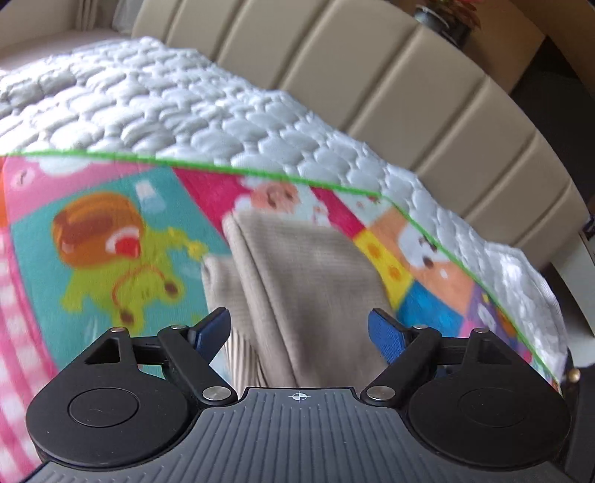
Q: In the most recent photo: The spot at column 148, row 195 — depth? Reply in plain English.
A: Roughly 0.247 metres from the viewpoint.
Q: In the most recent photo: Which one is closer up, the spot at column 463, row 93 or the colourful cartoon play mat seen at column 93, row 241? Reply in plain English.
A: The colourful cartoon play mat seen at column 93, row 241 is closer to the camera.
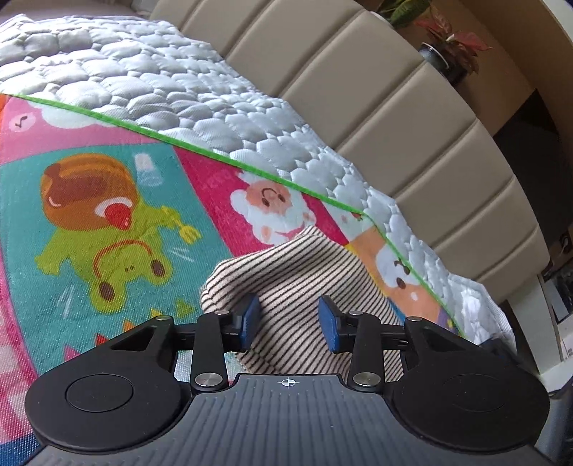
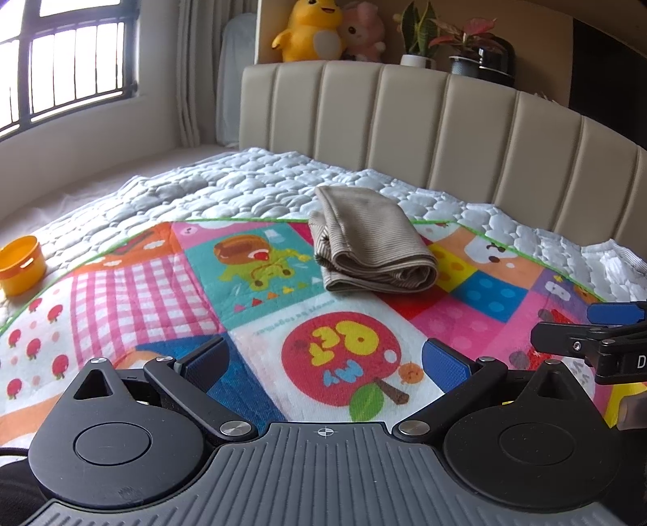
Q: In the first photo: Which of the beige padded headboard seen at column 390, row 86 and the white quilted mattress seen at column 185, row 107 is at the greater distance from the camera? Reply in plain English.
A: The beige padded headboard, by depth.
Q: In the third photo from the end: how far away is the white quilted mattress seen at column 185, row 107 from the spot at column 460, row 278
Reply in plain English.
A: Close to 0.523 metres.
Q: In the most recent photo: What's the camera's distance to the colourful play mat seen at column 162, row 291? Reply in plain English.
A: Approximately 0.356 metres.
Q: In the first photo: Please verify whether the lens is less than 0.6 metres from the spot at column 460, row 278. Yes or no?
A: yes
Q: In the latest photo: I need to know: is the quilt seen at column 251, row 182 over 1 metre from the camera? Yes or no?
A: no
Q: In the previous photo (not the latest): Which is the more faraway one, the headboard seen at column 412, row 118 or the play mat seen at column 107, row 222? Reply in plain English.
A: Probably the headboard.
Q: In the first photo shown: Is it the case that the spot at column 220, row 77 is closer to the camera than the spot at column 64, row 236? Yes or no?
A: no
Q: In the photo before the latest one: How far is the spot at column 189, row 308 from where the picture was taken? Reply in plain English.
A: Maybe 0.182 metres.
